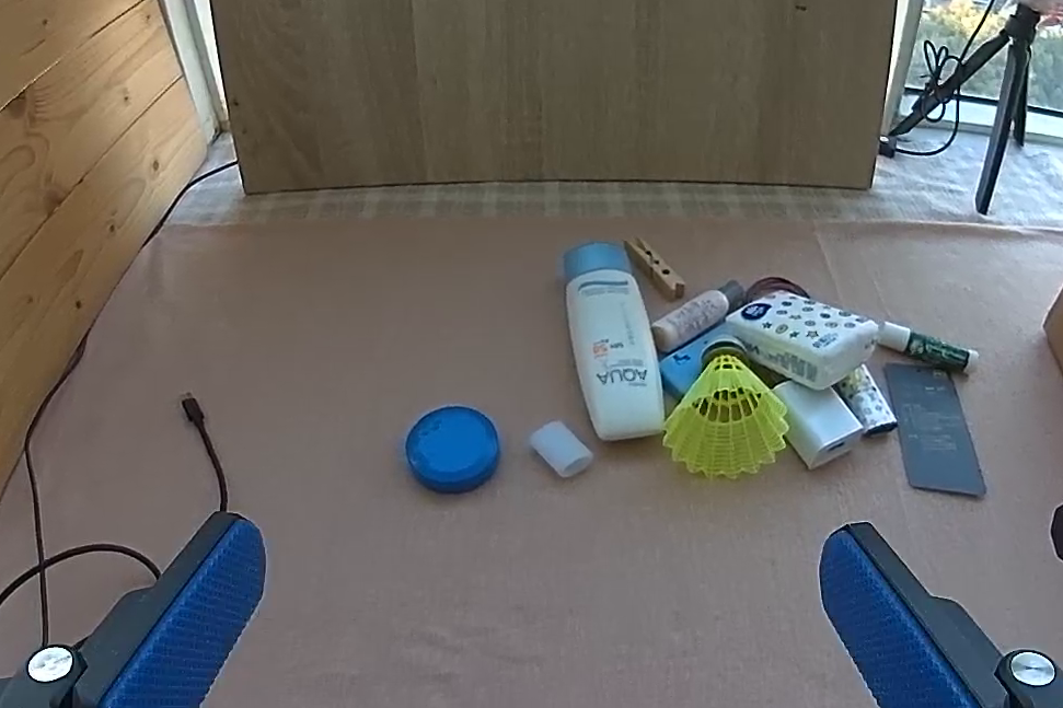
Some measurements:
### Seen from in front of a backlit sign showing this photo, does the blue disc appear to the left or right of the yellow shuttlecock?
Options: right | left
left

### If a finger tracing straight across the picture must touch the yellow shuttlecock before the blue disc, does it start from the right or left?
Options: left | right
right

